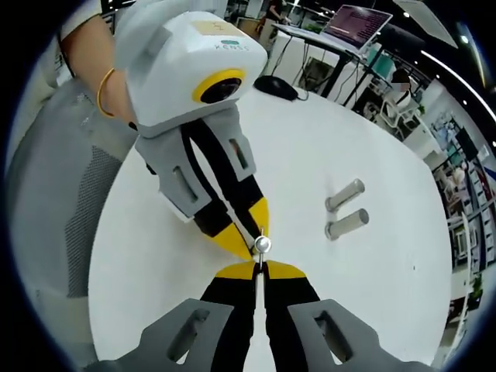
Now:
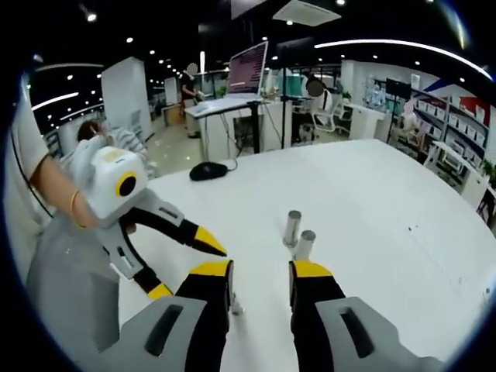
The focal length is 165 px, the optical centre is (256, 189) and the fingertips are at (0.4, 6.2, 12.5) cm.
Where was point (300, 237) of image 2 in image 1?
[352, 212]
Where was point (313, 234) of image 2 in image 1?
[367, 217]
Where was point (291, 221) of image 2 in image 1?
[350, 189]
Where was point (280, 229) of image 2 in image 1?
[329, 190]
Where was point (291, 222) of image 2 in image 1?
[349, 190]
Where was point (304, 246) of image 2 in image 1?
[352, 223]
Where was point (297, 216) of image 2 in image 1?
[360, 188]
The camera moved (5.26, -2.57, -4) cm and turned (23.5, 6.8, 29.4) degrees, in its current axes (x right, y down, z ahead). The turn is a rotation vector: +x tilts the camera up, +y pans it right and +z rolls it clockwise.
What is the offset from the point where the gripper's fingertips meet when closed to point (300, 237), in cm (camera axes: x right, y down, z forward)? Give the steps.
In image 1: (352, 212)
Lens distortion: too large to triangulate
Depth ≈ 20.2 cm
Right of the camera ≈ 5.7 cm
Down from the camera ≈ 6.3 cm
Offset = (right, down, depth) − fingertips = (5.7, 6.3, 20.2) − (0.4, 6.2, 12.5) = (5.3, 0.1, 7.7) cm
Would the fingertips close on that exact spot? no
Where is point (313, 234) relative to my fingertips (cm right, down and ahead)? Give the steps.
In image 1: (367, 217)
Lens distortion: too large to triangulate
Depth ≈ 19.5 cm
Right of the camera ≈ 7.3 cm
Down from the camera ≈ 5.7 cm
Offset = (right, down, depth) − fingertips = (7.3, 5.7, 19.5) − (0.4, 6.2, 12.5) = (6.9, -0.5, 7.0) cm
Would the fingertips close on that exact spot? no
